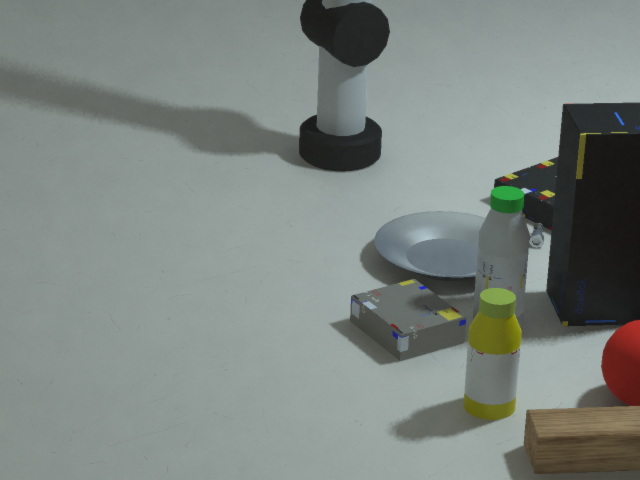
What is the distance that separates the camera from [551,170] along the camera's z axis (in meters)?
2.096

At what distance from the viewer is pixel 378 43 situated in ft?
6.887

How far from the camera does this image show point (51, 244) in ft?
6.458

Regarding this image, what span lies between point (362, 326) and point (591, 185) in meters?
0.244

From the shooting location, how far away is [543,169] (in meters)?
2.097

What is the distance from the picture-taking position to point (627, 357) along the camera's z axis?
1.685m

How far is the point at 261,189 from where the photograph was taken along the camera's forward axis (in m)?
2.098

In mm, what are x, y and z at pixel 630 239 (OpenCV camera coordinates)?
(282, 0, 1815)

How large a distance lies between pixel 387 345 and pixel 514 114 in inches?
22.98

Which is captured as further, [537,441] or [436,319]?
[436,319]

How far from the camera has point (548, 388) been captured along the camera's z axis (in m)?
1.747

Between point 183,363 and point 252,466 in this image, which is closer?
point 252,466

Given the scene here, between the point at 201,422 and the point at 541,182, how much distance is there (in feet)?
1.810

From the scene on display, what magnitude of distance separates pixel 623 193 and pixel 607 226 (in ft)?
0.114

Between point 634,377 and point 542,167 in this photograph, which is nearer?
point 634,377

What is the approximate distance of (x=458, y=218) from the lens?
2011 mm

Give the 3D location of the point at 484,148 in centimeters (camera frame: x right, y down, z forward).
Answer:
(18.2, -10.1, 221.1)
